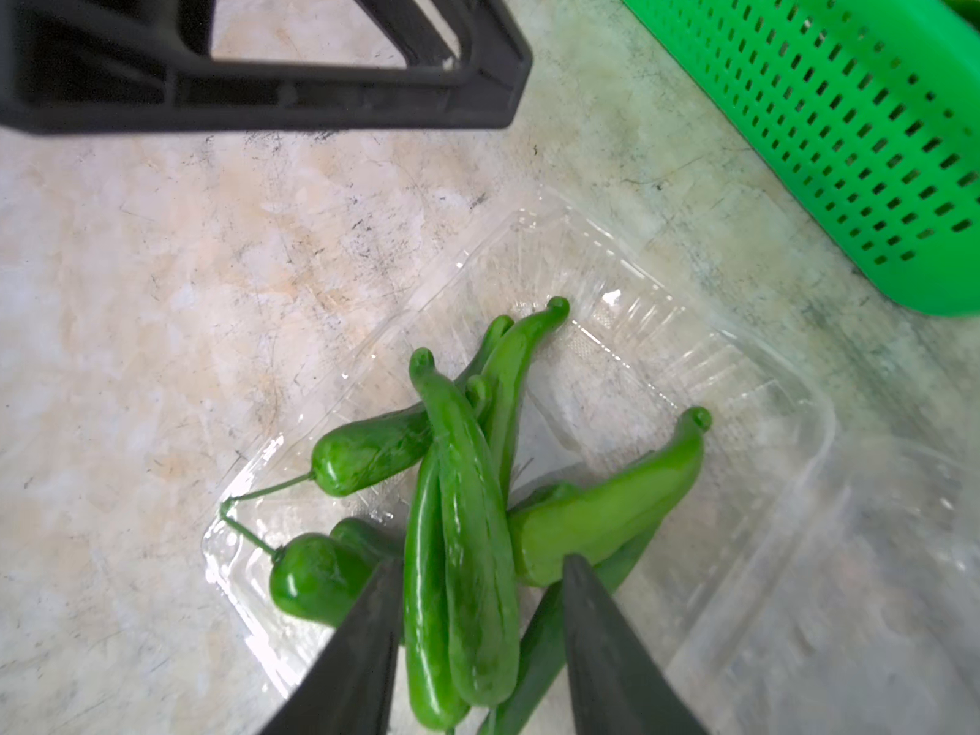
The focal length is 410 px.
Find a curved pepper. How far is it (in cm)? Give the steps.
Location: (479, 562)
Opposite edges: (443, 528), (506, 520)
Span in the image = sqrt((506 - 443)^2 + (528 - 520)^2) = 64 px
Physical span ≈ 1.8 cm
Depth = focal length * physical span / span in the image = 410 * 1.8 / 64 = 11.5 cm
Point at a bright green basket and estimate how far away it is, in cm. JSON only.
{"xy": [908, 133], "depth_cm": 13.9}
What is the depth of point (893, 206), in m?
0.158
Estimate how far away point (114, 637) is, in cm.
17.3
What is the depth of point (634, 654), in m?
0.066
